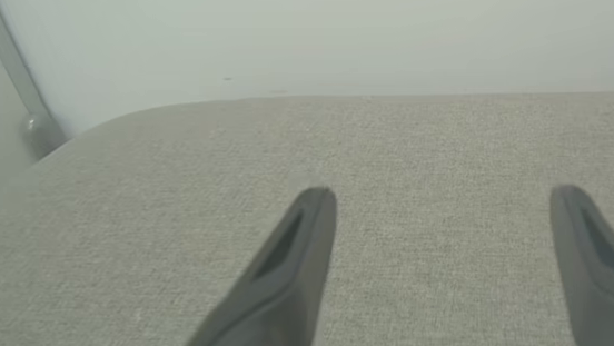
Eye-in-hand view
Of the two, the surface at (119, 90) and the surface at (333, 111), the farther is the surface at (119, 90).
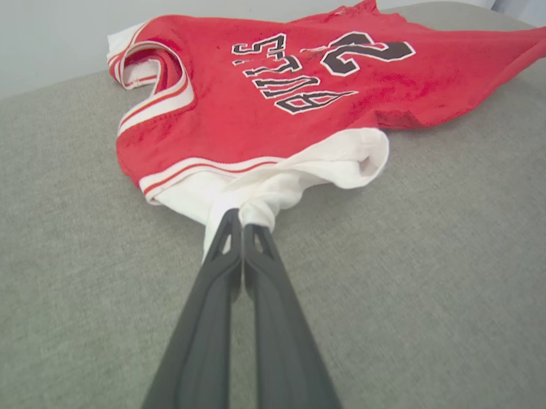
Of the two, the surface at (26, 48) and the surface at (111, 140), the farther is the surface at (26, 48).
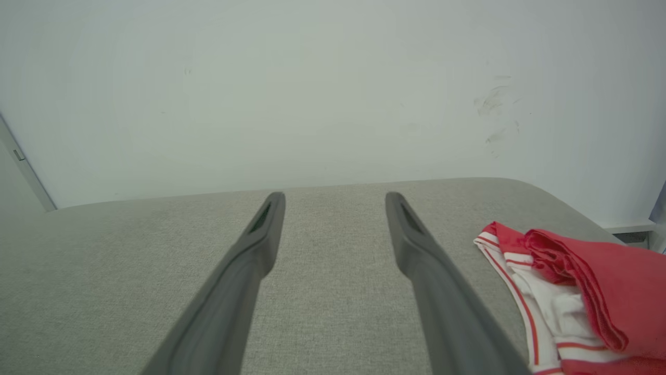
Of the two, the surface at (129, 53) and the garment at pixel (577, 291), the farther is the surface at (129, 53).
